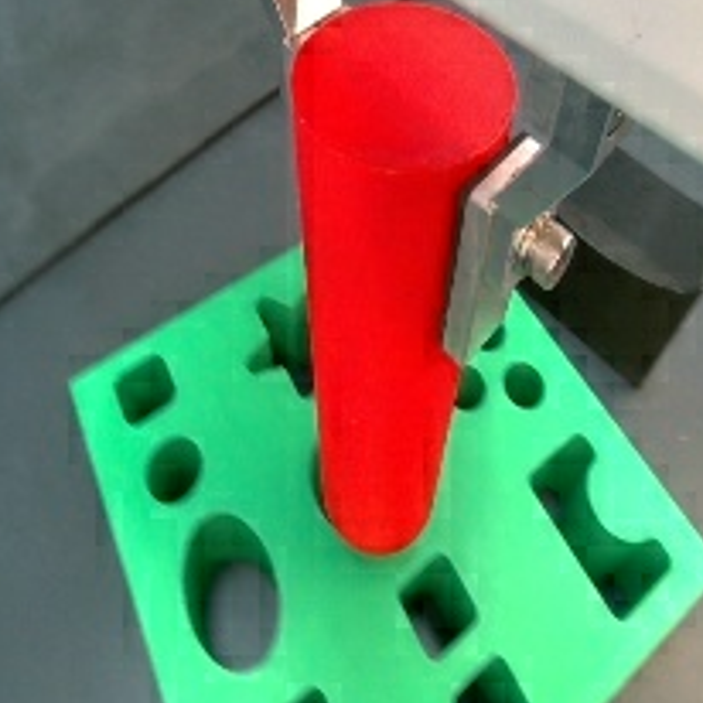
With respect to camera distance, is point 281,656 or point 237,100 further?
point 237,100

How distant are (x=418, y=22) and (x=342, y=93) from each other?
2.8cm

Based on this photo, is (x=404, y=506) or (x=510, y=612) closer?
(x=404, y=506)

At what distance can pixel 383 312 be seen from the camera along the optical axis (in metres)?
0.13

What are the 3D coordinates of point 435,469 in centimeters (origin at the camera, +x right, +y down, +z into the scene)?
(3.1, 3.2, 19.6)

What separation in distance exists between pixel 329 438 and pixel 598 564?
0.17 metres

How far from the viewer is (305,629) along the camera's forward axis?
22.4 cm

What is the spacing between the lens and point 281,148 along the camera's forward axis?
42.6 centimetres

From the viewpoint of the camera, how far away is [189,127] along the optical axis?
41.0 cm

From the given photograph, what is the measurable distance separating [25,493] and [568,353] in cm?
33.4

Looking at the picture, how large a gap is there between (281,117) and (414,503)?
1.040ft

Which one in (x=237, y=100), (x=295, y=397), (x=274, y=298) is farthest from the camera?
(x=237, y=100)

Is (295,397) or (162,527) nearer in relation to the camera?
(162,527)

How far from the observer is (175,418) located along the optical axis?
0.872 ft

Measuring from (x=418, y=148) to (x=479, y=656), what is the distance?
17.4cm

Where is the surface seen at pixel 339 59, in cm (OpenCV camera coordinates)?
(-0.3, -5.1, 12.4)

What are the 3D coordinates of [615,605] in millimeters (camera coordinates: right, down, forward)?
(134, 97, 267)

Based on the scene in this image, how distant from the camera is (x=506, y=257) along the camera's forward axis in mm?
109

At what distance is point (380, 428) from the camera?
0.16 m

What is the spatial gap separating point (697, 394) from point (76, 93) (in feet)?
1.44

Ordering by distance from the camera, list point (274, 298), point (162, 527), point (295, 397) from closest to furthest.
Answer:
point (162, 527), point (295, 397), point (274, 298)

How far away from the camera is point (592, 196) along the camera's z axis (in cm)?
39.2

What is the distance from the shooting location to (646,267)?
372 millimetres
